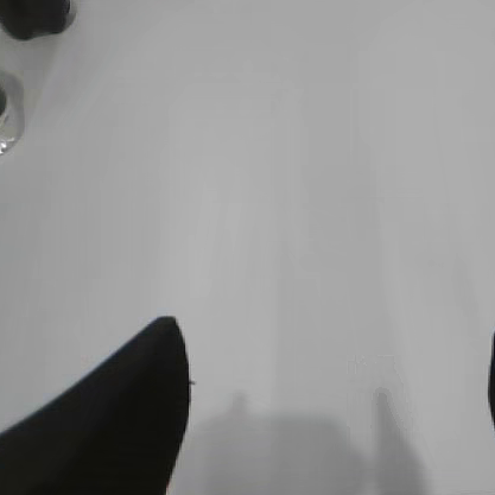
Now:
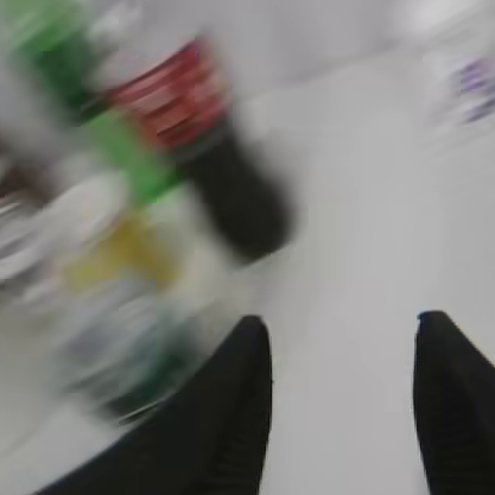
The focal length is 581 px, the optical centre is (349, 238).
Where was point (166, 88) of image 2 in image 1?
out of view
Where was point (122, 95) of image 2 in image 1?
out of view
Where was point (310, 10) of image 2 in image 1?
out of view
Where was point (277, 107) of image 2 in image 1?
out of view
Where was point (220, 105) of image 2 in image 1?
out of view
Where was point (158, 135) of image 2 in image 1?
out of view
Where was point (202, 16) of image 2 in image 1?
out of view
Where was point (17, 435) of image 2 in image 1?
out of view
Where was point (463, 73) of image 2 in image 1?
out of view
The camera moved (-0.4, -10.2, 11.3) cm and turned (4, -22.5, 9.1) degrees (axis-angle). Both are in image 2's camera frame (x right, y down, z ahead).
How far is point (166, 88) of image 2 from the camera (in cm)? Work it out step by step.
Same point in image 1: out of view, so can't triangulate
Depth ≈ 29.9 cm
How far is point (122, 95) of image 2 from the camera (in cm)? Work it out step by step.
Same point in image 1: out of view, so can't triangulate
Depth ≈ 30.0 cm
